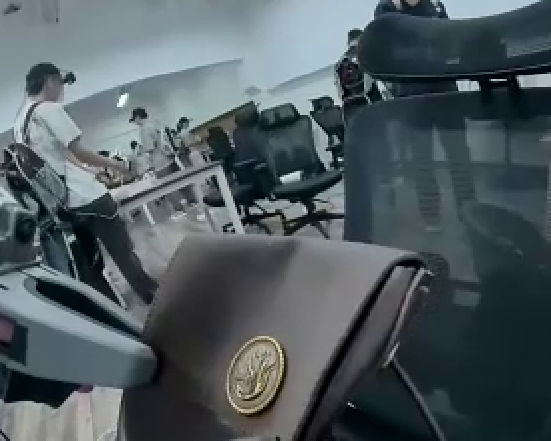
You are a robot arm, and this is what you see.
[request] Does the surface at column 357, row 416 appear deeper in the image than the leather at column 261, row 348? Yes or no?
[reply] Yes.
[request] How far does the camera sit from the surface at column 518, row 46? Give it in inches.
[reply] 12.1 inches or so.
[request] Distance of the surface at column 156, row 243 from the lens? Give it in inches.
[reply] It's about 142.5 inches away.
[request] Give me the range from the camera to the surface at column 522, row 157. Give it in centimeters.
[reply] Looks like 35.1 centimeters.
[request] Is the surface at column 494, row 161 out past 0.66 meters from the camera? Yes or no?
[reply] No.
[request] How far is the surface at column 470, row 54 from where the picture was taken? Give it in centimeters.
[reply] It's about 35.8 centimeters away.
